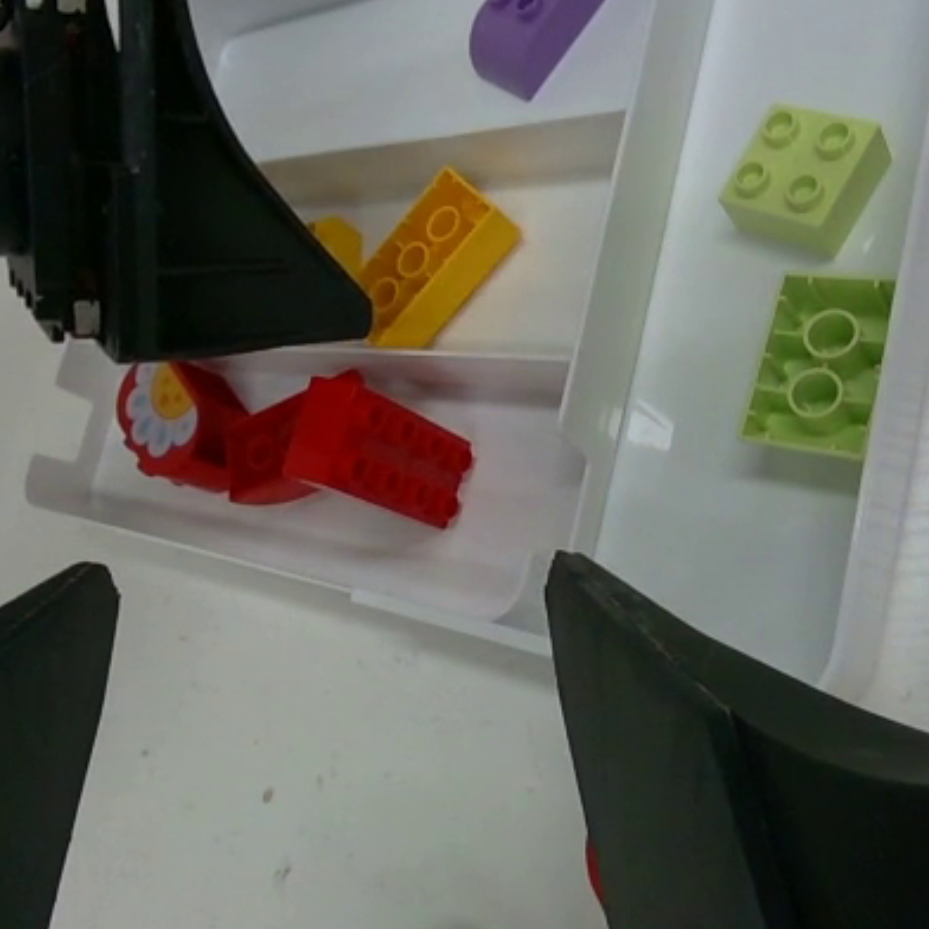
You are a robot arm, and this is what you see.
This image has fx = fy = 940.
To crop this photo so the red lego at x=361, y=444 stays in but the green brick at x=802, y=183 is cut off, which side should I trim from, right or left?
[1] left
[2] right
2
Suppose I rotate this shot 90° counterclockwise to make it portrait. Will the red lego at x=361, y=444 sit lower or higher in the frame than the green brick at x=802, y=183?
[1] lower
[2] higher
1
